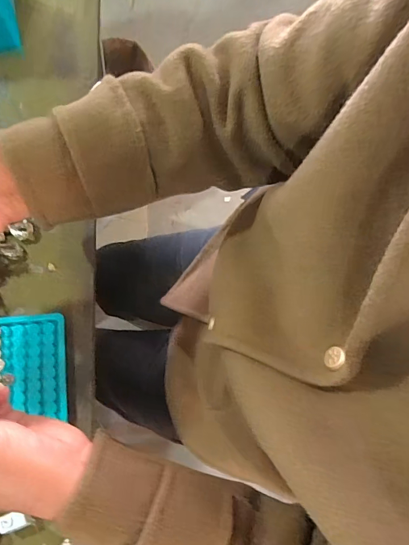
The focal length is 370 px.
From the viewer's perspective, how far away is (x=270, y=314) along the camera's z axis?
0.289m

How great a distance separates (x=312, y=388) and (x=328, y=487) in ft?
0.210

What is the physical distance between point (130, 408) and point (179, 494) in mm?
325

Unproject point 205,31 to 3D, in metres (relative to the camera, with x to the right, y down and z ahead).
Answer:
(-0.025, -0.879, 1.514)

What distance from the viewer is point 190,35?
59.45 inches

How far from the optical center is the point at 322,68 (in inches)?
9.62

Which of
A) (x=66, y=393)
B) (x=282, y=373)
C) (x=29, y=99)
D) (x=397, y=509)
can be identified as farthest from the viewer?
(x=29, y=99)

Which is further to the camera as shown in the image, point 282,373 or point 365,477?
point 282,373

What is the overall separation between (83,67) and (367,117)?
1.308 feet

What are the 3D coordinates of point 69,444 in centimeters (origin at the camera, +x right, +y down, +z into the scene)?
(-8.9, 11.3, 21.9)

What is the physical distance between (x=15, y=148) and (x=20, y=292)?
18.0 centimetres

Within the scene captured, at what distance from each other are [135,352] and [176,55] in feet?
1.309

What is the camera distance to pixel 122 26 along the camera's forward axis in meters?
1.372

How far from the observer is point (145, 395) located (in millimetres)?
535

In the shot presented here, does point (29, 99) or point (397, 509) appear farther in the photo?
point (29, 99)

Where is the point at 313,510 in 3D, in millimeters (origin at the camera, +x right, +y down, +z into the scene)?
(54, 125, 193)

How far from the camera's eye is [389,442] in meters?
0.215

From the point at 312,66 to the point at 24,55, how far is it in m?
0.394

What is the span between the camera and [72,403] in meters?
0.338

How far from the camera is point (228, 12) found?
150.3cm

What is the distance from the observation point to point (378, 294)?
6.85 inches

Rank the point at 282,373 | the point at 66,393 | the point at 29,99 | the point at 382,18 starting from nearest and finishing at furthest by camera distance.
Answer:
the point at 382,18 → the point at 282,373 → the point at 66,393 → the point at 29,99

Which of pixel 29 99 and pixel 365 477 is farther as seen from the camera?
pixel 29 99
